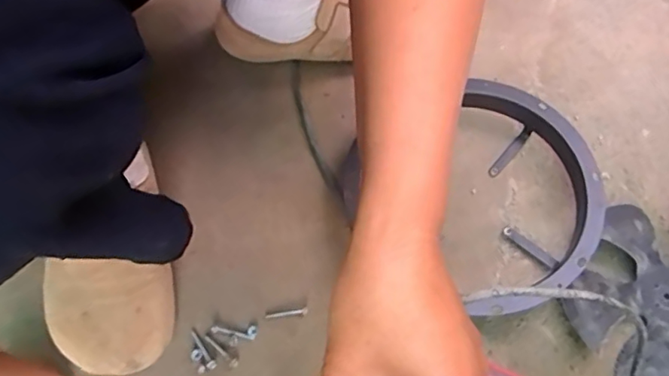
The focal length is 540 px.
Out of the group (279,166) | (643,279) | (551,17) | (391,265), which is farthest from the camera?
(551,17)

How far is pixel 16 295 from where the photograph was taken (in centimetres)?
54.1

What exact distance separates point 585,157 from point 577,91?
117 millimetres

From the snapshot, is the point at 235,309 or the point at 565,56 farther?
the point at 565,56

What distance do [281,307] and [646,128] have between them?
428 millimetres

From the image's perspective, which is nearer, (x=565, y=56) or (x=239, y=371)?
(x=239, y=371)

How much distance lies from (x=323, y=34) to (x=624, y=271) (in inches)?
14.68

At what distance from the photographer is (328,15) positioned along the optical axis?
0.545m

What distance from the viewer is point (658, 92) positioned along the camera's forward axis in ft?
1.880

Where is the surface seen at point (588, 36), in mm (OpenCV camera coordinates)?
(297, -178, 608)

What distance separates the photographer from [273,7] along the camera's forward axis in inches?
20.62

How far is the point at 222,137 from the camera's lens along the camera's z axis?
0.579 meters

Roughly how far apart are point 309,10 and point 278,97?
0.105 metres

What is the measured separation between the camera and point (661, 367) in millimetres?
432

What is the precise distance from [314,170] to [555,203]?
9.81 inches

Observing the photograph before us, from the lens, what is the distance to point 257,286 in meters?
0.514

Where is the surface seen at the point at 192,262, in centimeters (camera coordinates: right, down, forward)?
(-13.0, 6.9, 52.2)

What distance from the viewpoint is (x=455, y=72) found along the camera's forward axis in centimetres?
26.6

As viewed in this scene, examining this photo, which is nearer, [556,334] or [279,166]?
[556,334]

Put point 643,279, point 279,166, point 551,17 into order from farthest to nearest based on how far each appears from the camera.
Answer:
point 551,17
point 279,166
point 643,279

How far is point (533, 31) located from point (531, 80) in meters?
0.071

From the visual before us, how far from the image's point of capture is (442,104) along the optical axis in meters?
0.260

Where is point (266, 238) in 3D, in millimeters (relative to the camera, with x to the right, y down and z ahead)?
(-65, 49, 533)
